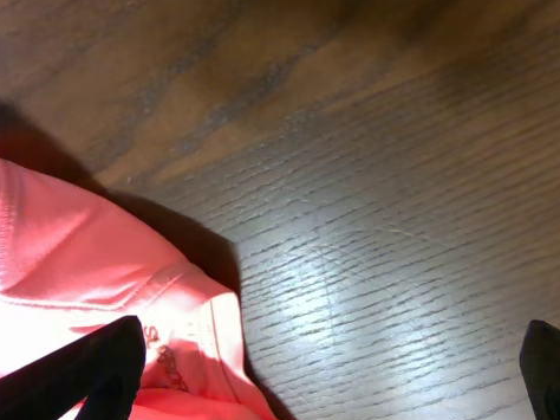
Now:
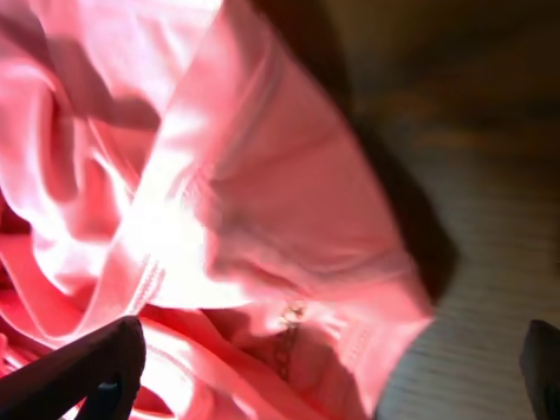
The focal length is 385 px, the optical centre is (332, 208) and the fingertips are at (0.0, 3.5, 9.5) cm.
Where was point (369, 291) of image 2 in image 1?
[159, 301]
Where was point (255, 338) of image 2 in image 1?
[148, 373]
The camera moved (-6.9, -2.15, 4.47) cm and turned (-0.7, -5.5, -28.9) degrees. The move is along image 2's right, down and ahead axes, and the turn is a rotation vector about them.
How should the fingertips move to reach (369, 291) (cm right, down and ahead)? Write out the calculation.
Match in image 1: (159, 301)
Lens distortion: small
Without the rotation = (159, 301) rotated by (0.7, 5.5, 28.9) degrees = (180, 210)
Parallax in x = 180 - 369 = -189 px
Pixels from centre = 180 - 332 = -152 px
Depth = (focal length * move right - pixels from centre * move ahead) / parallax = (385 * (-6.9) - (-152) * 4.47) / (-189) = (-2656.5 - (-679.44)) / (-189) = -1977.06 / (-189) = 10.5 cm
Right of the camera = (x - centre x) * depth / focal length = (369 - 332) * 10.5 / 385 = 1.0 cm
Down from the camera = (y - centre y) * depth / focal length = (291 - 208) * 10.5 / 385 = 2.3 cm
Offset = (right, down, depth) - fingertips = (1.0, 2.3, 10.5) - (0.0, 3.5, 9.5) = (1.0, -1.2, 1.0) cm
Between the fingers? maybe
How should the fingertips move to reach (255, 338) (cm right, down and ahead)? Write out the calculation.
Match in image 1: (148, 373)
Lens distortion: small
Without the rotation = (148, 373) rotated by (0.7, 5.5, 28.9) degrees = (139, 265)
Parallax in x = 139 - 255 = -116 px
Pixels from centre = 139 - 332 = -193 px
Depth = (focal length * move right - pixels from centre * move ahead) / parallax = (385 * (-6.9) - (-193) * 4.47) / (-116) = (-2656.5 - (-862.71)) / (-116) = -1793.79 / (-116) = 15.5 cm
Right of the camera = (x - centre x) * depth / focal length = (255 - 332) * 15.5 / 385 = -3.1 cm
Down from the camera = (y - centre y) * depth / focal length = (338 - 208) * 15.5 / 385 = 5.2 cm
Offset = (right, down, depth) - fingertips = (-3.1, 5.2, 15.5) - (0.0, 3.5, 9.5) = (-3.1, 1.7, 6.0) cm
Between the fingers? no
